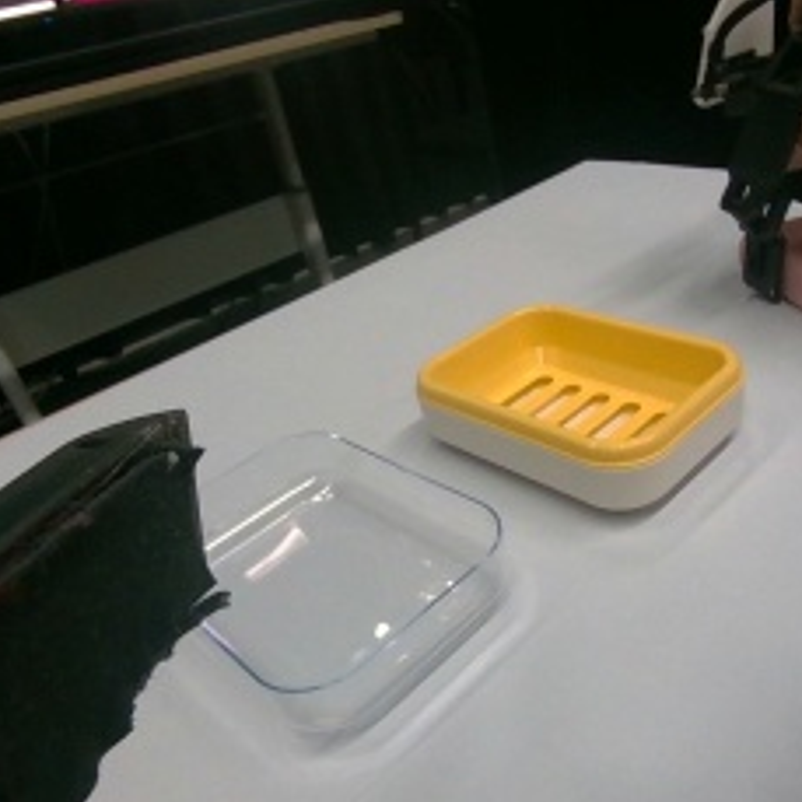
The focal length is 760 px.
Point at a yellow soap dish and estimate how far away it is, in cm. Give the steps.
Pixel: (586, 397)
Endpoints: (425, 366), (724, 441)
Size in pixels = sqrt((724 - 425)^2 + (441 - 366)^2) = 308 px
Actual size ≈ 13.8 cm
Distance from the camera = focal length * actual size / size in pixels = 760 * 13.8 / 308 = 34.1 cm
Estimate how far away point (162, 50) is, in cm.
116.2
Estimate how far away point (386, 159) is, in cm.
226.8
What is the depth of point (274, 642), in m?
0.272
